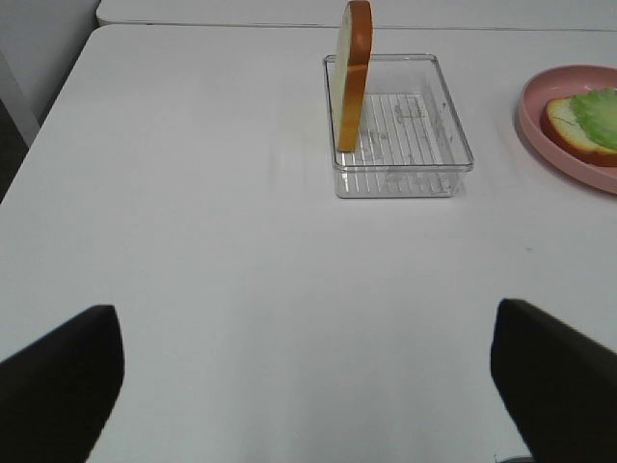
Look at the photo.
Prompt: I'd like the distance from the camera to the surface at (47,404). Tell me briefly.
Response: The camera sees the surface at (47,404) at a depth of 88 millimetres.

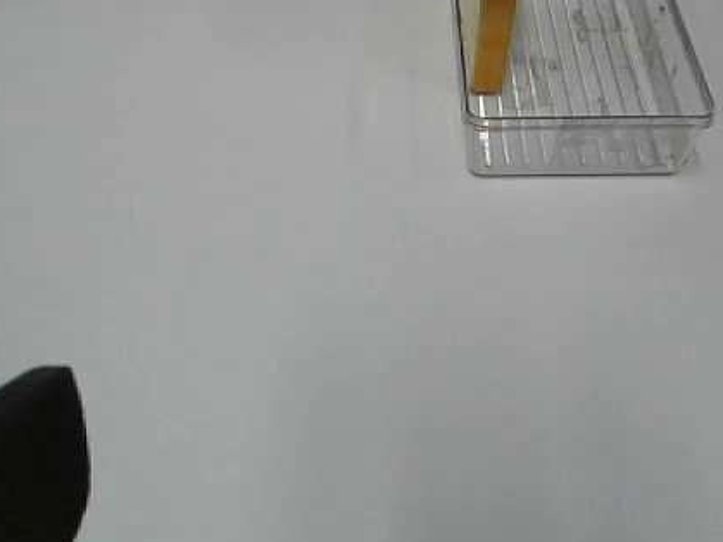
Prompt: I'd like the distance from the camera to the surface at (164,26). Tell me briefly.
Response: The camera sees the surface at (164,26) at a depth of 559 millimetres.

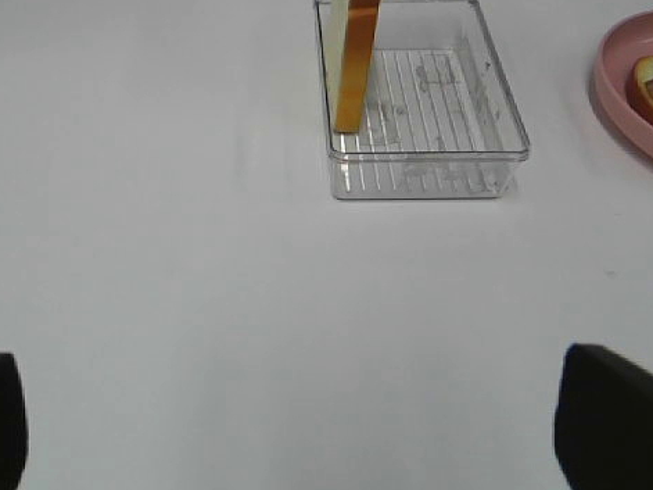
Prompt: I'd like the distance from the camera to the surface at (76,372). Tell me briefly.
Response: The camera sees the surface at (76,372) at a depth of 386 millimetres.

